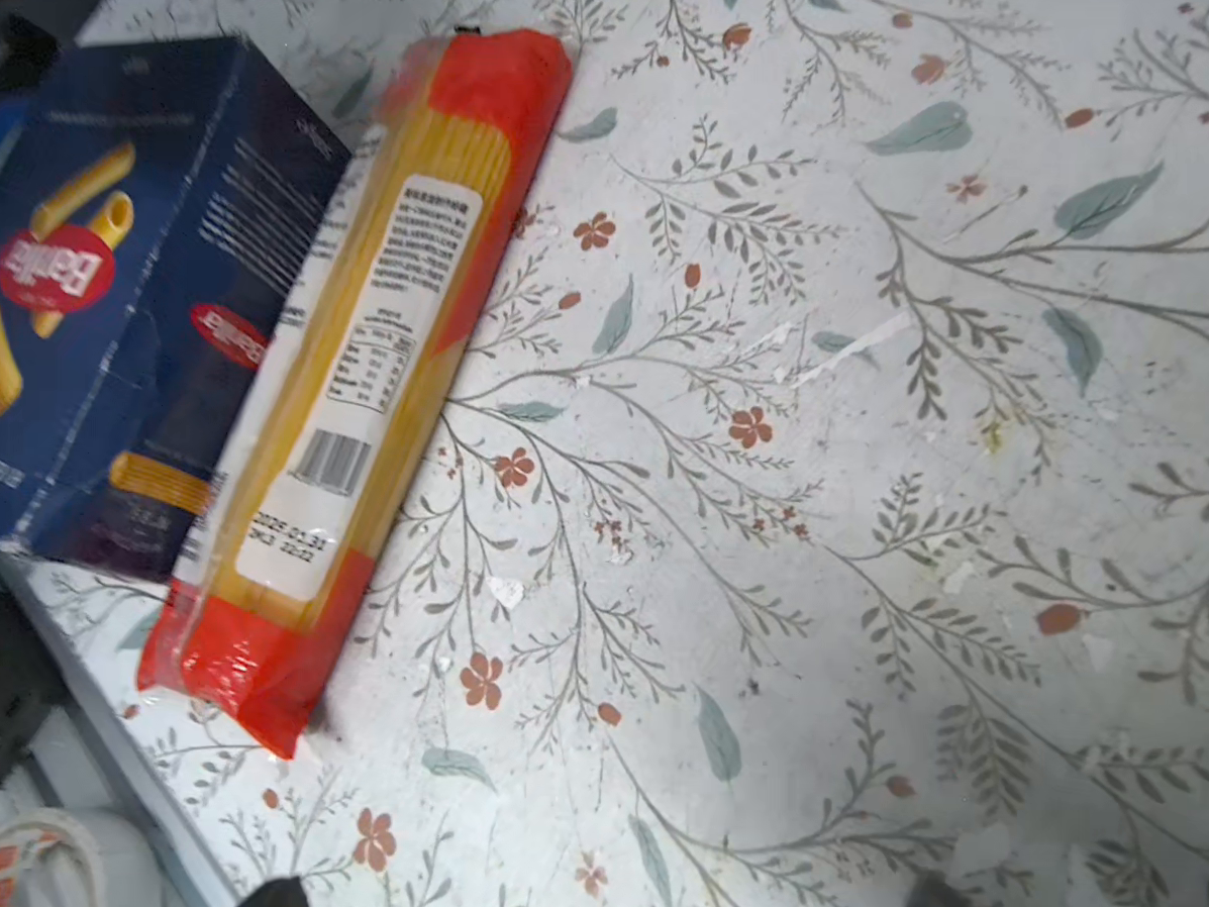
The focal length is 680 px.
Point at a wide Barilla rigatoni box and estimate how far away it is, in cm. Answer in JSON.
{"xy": [82, 369], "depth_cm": 24.9}
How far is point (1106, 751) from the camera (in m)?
0.173
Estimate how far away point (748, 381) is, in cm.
23.3
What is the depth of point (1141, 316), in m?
0.196
